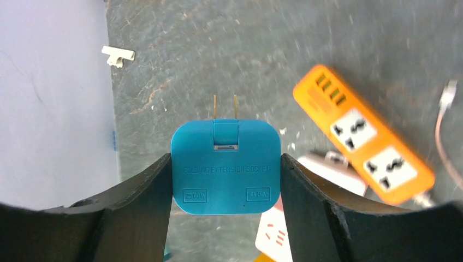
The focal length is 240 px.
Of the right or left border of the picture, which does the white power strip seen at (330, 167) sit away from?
left
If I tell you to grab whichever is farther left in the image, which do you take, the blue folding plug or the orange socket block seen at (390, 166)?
the blue folding plug
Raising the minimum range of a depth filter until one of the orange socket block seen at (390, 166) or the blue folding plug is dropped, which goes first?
the blue folding plug
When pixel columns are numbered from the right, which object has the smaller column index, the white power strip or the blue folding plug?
the white power strip
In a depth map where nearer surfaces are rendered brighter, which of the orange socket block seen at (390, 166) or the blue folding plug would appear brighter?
the blue folding plug
